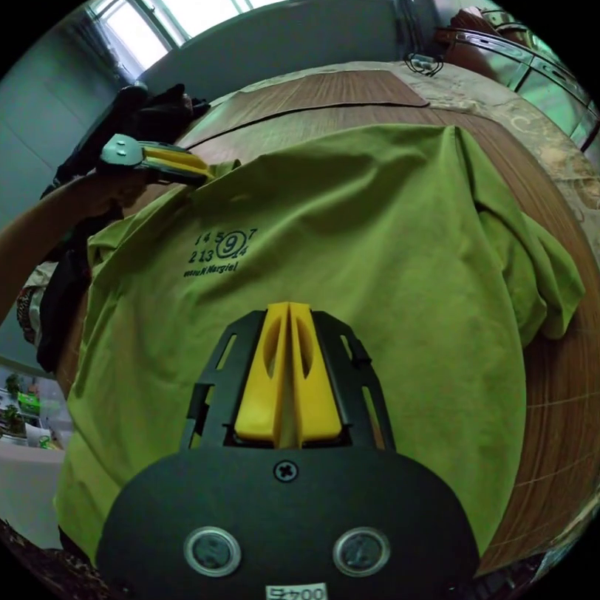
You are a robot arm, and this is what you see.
the spot at (x=177, y=304) camera distance (mm): 201
the spot at (x=173, y=203) camera distance (mm): 256
the spot at (x=189, y=481) camera distance (mm): 35
the spot at (x=363, y=260) camera distance (mm): 169
the spot at (x=468, y=242) camera distance (mm): 130
